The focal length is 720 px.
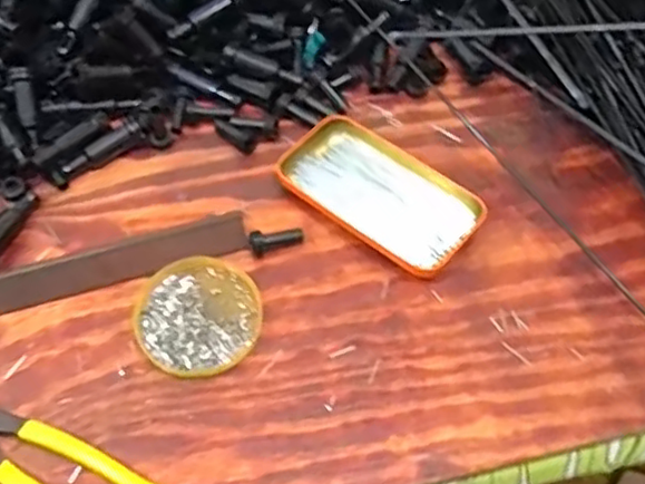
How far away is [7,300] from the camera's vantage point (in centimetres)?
49.5

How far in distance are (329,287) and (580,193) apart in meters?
0.203

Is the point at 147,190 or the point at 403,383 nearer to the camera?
the point at 403,383

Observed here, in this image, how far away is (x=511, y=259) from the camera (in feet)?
1.669

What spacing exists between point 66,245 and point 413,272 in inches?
9.96

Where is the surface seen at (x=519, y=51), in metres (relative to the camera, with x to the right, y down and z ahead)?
(0.161, -0.155, 0.593)

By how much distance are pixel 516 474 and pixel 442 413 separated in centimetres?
6.0

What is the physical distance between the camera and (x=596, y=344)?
474 millimetres

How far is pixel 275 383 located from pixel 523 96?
31.6 cm

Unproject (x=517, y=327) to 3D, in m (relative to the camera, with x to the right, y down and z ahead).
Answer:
(0.129, 0.056, 0.481)

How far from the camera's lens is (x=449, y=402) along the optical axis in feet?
1.483

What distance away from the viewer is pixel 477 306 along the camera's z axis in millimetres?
489

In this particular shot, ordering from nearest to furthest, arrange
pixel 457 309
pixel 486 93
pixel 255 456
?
pixel 255 456 < pixel 457 309 < pixel 486 93

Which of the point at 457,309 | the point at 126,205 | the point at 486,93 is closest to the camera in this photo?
the point at 457,309

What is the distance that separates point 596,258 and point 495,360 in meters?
0.111

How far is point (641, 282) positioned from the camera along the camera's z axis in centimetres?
49.7

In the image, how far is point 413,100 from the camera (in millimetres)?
590

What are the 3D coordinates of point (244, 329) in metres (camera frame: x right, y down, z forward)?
(-0.052, 0.058, 0.477)

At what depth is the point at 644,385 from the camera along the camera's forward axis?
457 mm

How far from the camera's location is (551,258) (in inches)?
20.03

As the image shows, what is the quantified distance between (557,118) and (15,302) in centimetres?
43.5

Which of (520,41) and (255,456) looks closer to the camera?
(255,456)

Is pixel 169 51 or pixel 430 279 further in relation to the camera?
pixel 169 51
